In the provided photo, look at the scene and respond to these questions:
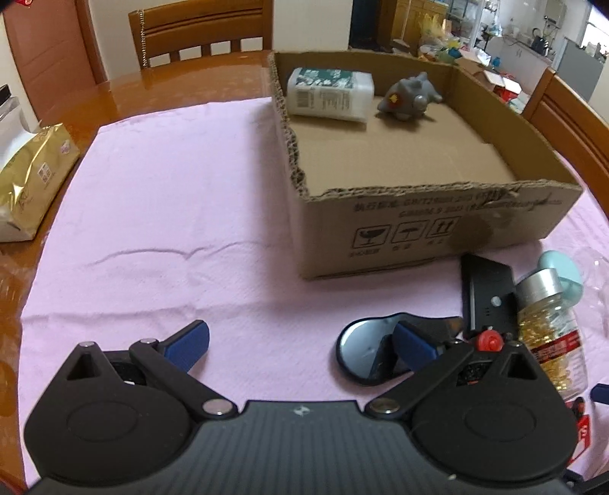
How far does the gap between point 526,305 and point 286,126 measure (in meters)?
0.19

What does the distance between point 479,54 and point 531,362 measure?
3.88 meters

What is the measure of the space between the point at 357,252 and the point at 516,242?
0.516 ft

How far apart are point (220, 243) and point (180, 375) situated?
128mm

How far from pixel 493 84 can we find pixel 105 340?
3.38m

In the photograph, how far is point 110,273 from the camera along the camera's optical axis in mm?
176

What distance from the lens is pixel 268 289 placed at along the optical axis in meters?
0.18

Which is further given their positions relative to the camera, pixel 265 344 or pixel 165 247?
pixel 165 247

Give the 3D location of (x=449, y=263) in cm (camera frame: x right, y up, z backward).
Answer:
(11.1, -0.6, -19.1)

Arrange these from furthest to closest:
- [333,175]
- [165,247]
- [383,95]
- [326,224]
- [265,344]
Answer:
[383,95] > [333,175] > [165,247] > [265,344] > [326,224]

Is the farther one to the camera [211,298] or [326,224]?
[211,298]

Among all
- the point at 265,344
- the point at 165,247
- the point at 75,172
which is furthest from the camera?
the point at 75,172

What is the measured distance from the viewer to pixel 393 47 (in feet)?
8.94

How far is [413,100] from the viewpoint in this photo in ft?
0.79

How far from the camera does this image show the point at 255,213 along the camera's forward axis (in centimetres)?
20.8

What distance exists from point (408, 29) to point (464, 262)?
12.543ft

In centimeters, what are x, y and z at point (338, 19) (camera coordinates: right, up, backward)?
(25.6, 161.5, -142.2)

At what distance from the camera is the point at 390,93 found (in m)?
0.25

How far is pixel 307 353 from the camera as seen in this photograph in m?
0.15

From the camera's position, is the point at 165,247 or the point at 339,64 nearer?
the point at 165,247

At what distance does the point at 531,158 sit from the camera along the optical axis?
0.656 feet

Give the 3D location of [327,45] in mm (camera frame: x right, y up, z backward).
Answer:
(193, 1491, -1601)

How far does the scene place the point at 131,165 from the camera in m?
0.24
